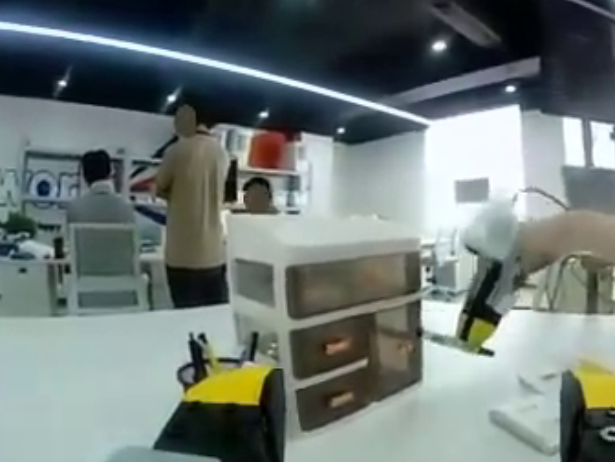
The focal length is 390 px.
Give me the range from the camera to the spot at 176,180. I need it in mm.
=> 1983 millimeters
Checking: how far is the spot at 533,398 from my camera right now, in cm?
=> 40.0 centimeters
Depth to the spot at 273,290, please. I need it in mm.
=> 425 millimeters
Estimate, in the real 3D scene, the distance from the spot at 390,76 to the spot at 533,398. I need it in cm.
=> 475.4 centimeters
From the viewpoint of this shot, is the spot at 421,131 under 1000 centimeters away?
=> Yes
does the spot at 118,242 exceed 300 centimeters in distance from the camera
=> No
